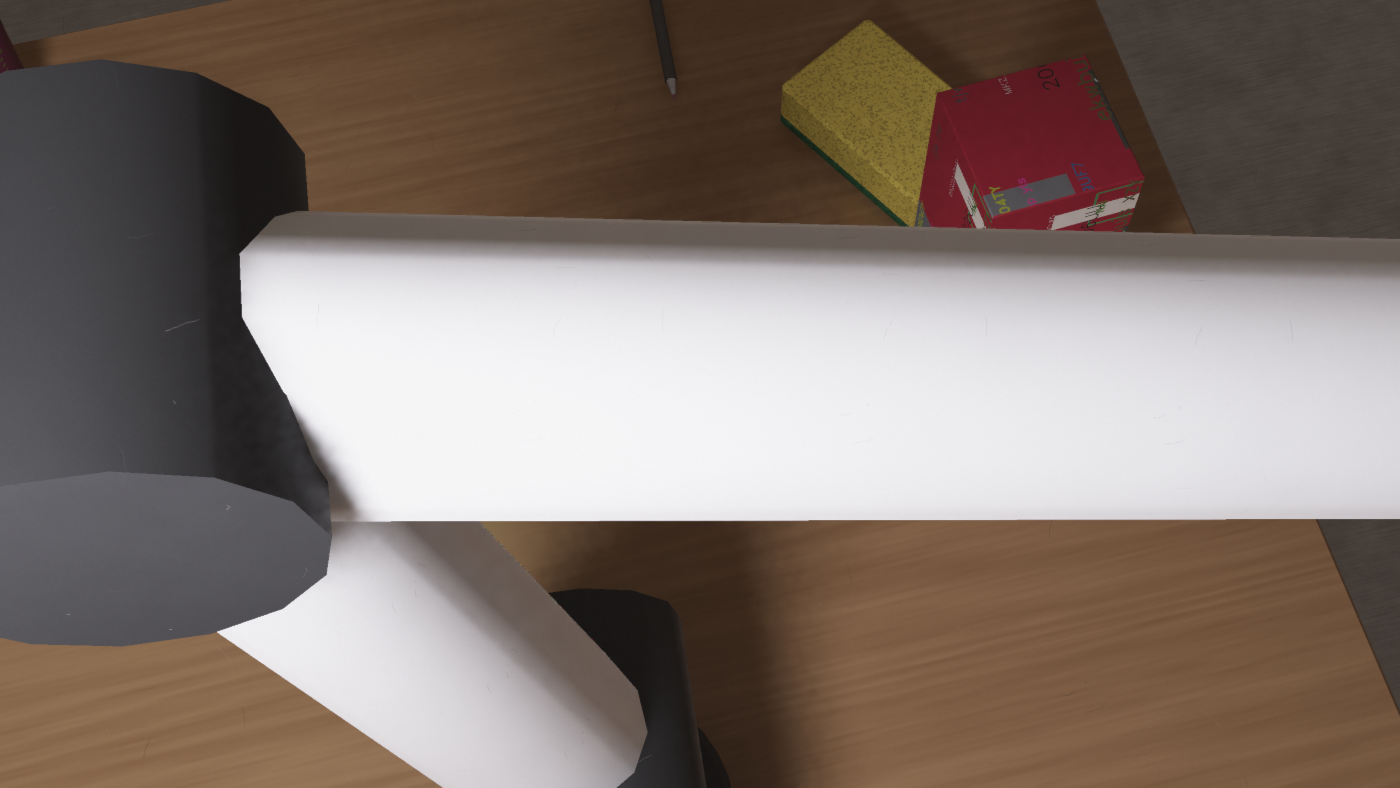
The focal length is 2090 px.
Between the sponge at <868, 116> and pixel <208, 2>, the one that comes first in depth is the sponge at <868, 116>.
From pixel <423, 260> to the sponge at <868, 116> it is 66 centimetres.
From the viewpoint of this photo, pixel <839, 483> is 55 centimetres away.
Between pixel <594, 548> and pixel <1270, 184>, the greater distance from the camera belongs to pixel <1270, 184>.
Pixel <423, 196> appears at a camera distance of 116 centimetres.
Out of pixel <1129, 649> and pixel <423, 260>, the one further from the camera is pixel <1129, 649>.
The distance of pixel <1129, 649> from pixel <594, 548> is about 27 centimetres.
